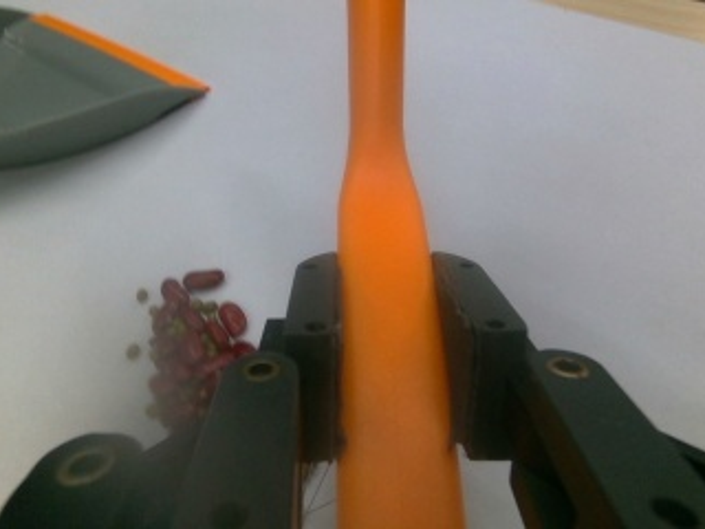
Question: Quick one: depth of the beans at <188, 340>? Measure in inches.
Answer: 6.8 inches, roughly.

Question: What's the distance from my viewpoint to the dustpan at <7, 89>? Measure in inches.
Answer: 11.2 inches or so.

Question: Please compare the spot at <221, 148> and the spot at <635, 195> and say which is nearer to the camera.
Answer: The spot at <635, 195> is the nearer one.

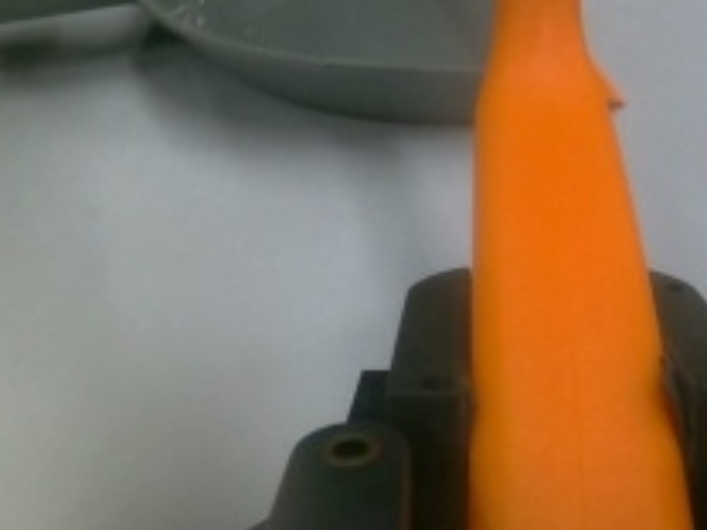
Question: Quick one: depth of the dustpan at <321, 1>? Measure in inches.
Answer: 12.0 inches, roughly.

Question: What's the distance from my viewpoint to the spot at <470, 86>? Measure in inches.
Answer: 8.8 inches or so.

Question: Please compare the spot at <328, 524> and the orange brush handle at <572, 307> and say which is nearer to the camera.
Answer: The spot at <328, 524> is the nearer one.

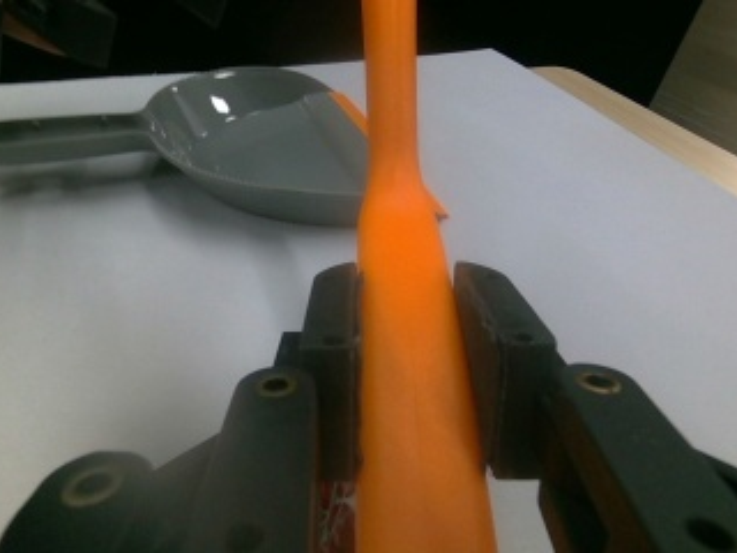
Question: Quick one: depth of the spot at <196, 346>? Measure in inches.
Answer: 7.9 inches, roughly.

Question: What's the distance from my viewpoint to the spot at <519, 88>? Measure in inches.
Answer: 17.2 inches or so.

Question: Please compare the spot at <484, 139> and the spot at <210, 326> and say which is nearer to the camera.
Answer: The spot at <210, 326> is the nearer one.

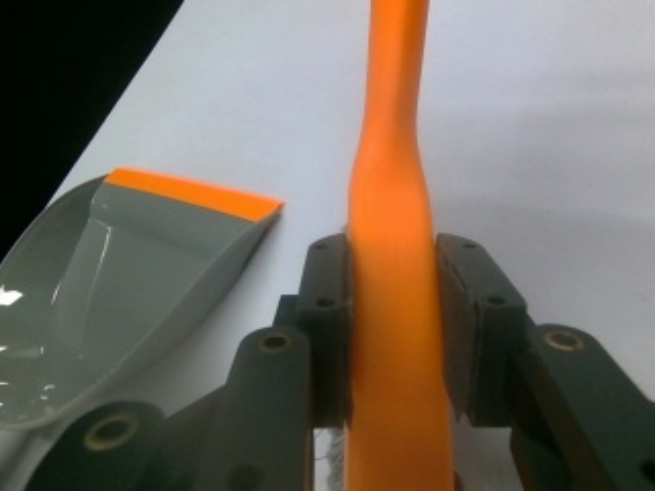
Question: Quick one: depth of the spot at <396, 211>? Measure in inches.
Answer: 3.6 inches, roughly.

Question: What's the distance from my viewpoint to the handle at <389, 254>? Measure in inches.
Answer: 3.6 inches or so.

Question: Please compare the spot at <93, 295> and the spot at <332, 334> and say which is nearer to the camera.
Answer: The spot at <332, 334> is the nearer one.

